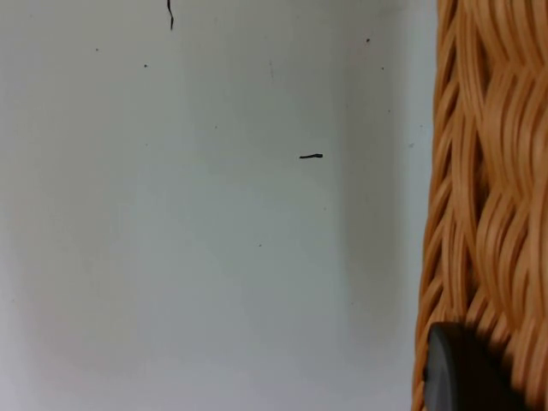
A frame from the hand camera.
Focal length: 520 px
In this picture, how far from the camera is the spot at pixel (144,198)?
26.1cm
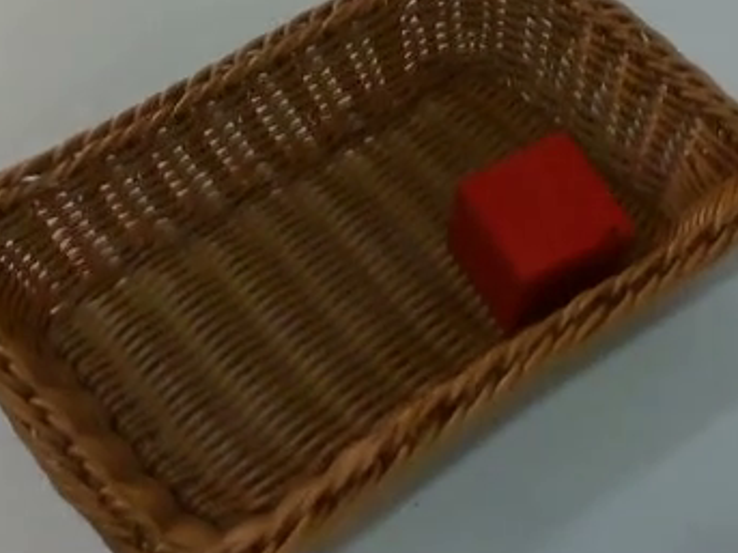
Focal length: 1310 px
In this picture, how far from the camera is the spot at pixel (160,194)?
53.4cm
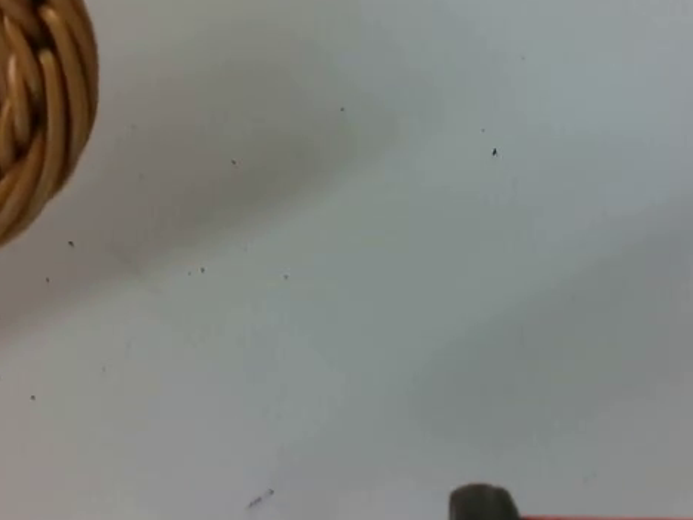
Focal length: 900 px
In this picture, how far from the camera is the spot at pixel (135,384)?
36.8cm
